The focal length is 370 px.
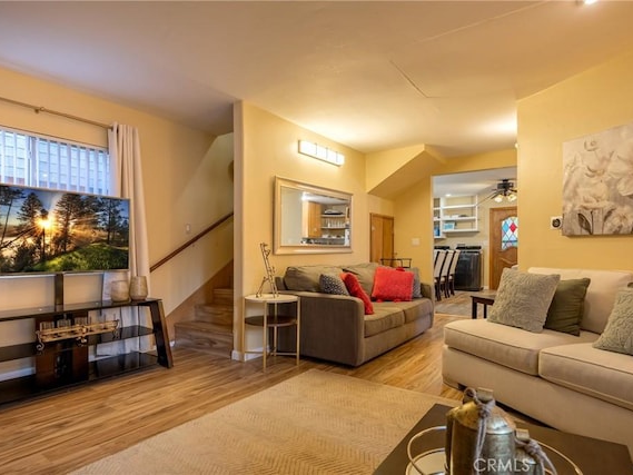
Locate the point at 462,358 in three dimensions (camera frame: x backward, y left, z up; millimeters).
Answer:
(-2835, -1128, -938)

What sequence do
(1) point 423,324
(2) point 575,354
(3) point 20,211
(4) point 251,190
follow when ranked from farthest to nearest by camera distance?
1. (1) point 423,324
2. (4) point 251,190
3. (3) point 20,211
4. (2) point 575,354

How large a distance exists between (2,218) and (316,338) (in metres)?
2.73

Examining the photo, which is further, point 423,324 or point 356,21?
point 423,324

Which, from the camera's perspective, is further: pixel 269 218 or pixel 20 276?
pixel 269 218

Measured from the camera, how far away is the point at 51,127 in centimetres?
325

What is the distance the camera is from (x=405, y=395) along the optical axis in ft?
8.97

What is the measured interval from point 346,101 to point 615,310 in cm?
282

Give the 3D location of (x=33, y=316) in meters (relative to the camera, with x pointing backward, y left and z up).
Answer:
(-2.66, 2.05, -0.57)

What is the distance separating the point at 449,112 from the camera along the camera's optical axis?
4.05 m

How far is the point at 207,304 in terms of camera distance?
4.65 metres

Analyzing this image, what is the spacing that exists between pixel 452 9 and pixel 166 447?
10.0 feet

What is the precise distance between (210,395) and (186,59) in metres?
2.58

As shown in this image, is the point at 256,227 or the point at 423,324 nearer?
the point at 256,227

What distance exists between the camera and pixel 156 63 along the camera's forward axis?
2911 millimetres

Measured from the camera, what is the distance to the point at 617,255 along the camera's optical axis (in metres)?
2.92

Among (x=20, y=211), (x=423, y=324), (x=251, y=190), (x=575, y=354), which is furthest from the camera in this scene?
(x=423, y=324)

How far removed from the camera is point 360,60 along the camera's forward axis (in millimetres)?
2885

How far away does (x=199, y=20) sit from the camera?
2.36 meters

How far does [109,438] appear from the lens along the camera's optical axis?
2.13 metres

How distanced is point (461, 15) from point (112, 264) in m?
3.40

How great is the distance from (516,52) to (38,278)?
428 centimetres

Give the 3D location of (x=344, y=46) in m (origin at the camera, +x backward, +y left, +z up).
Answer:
(-2.66, -0.20, 1.39)
